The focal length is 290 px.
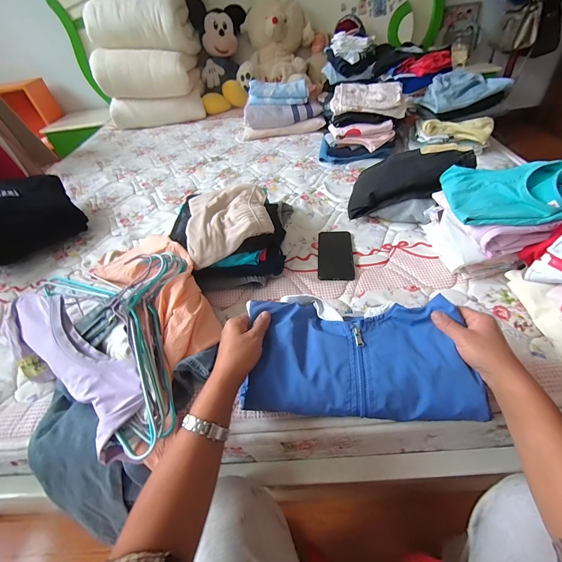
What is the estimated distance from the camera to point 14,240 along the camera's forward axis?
28.19 inches

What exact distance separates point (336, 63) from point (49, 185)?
3.560 feet

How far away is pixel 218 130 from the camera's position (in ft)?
4.467

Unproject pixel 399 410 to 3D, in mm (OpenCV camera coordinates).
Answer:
(159, 173, 385)

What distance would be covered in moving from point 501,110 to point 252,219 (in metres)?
0.920

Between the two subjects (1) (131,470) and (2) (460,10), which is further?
(2) (460,10)

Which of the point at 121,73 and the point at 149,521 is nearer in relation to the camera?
the point at 149,521

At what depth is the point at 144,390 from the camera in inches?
15.67

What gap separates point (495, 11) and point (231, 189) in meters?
2.431

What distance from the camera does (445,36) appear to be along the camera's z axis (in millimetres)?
1937

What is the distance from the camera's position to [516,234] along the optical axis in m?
0.520

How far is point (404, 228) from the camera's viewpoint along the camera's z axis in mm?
710

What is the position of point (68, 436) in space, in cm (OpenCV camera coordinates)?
(-30.4, 22.3, 41.1)

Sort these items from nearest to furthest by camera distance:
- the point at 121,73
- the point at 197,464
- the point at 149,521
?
the point at 149,521
the point at 197,464
the point at 121,73

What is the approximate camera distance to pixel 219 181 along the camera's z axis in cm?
98.4

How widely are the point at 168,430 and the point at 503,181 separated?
2.380ft

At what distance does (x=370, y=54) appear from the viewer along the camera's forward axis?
43.88 inches

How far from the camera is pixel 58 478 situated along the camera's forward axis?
1.385 ft

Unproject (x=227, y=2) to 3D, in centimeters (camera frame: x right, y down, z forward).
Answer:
(-29.0, -150.7, 155.7)

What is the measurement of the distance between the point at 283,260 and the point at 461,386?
41.3 centimetres

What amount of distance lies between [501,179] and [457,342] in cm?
37.6

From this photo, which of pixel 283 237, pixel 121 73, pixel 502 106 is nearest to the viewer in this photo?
pixel 283 237

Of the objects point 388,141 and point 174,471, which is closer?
point 174,471
